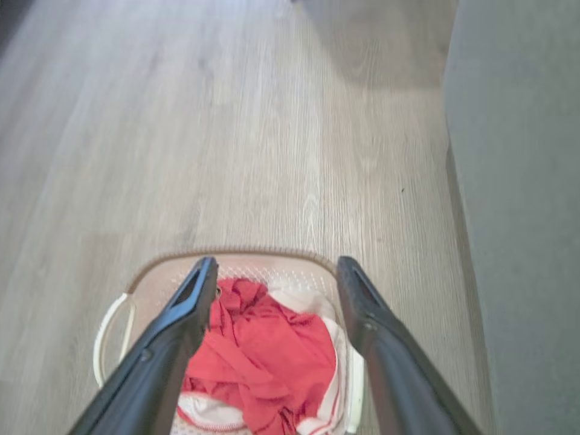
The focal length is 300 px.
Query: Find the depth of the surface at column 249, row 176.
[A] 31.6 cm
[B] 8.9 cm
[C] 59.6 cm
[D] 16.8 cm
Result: C
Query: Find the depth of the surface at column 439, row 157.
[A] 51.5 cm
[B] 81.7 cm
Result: A
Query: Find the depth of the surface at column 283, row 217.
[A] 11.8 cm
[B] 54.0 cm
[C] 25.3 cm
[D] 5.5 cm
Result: B
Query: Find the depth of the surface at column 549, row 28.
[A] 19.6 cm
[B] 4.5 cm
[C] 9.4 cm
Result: A
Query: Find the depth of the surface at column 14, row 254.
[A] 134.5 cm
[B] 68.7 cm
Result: B
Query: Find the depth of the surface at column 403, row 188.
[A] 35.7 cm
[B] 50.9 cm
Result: B
